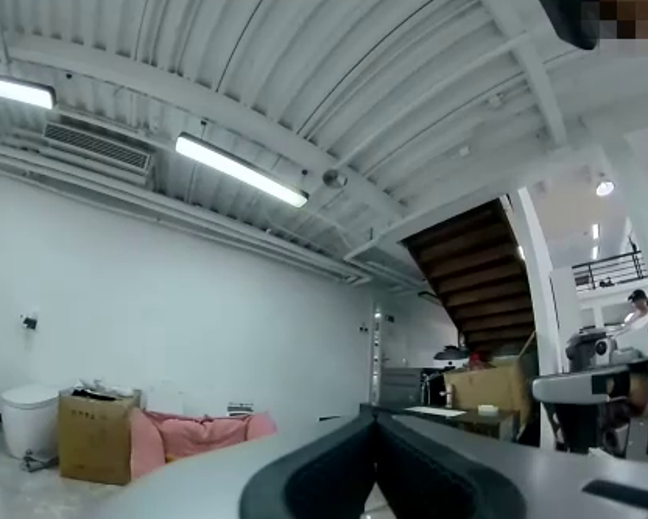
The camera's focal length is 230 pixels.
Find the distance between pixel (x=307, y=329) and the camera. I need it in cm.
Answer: 325 centimeters.
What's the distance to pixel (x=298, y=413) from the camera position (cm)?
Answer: 268 centimeters.
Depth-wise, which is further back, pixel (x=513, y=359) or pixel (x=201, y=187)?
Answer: Pixel (x=201, y=187).
